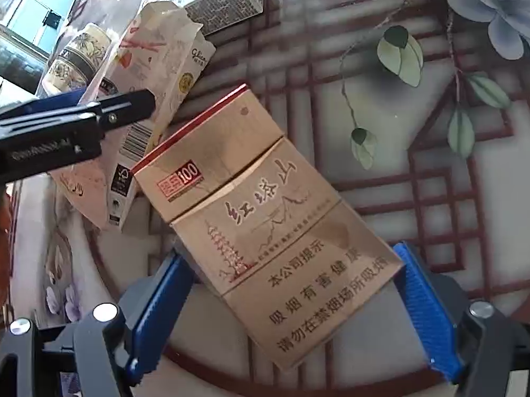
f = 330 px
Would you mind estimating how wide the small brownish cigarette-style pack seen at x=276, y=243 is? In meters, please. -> 0.051 m.
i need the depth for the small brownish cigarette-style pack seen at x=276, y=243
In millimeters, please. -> 101 mm.
